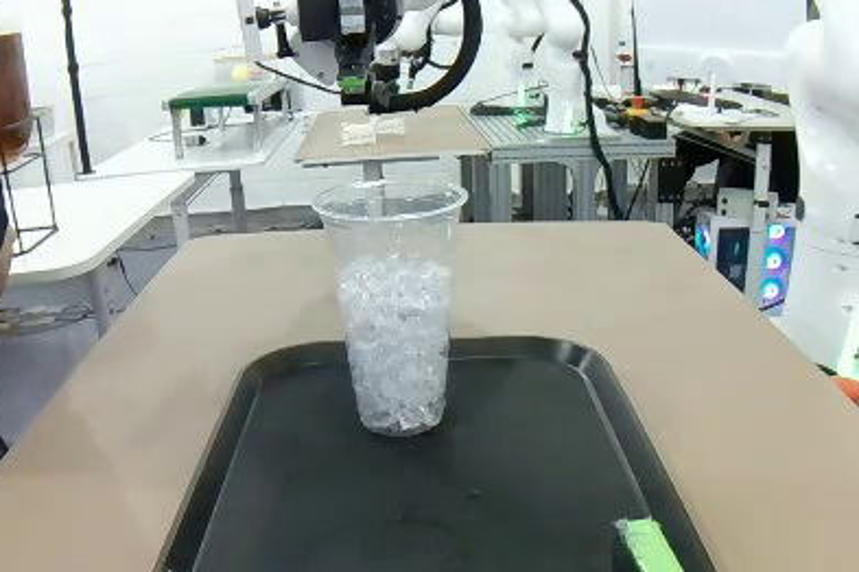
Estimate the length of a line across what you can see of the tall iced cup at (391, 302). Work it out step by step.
True span ≈ 16.1 cm
Edge pixels: (391, 182), (391, 435)
Span in the image = 435 − 182 = 253 px
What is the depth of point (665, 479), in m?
0.406
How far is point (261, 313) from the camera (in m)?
0.710
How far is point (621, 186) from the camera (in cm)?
255.2
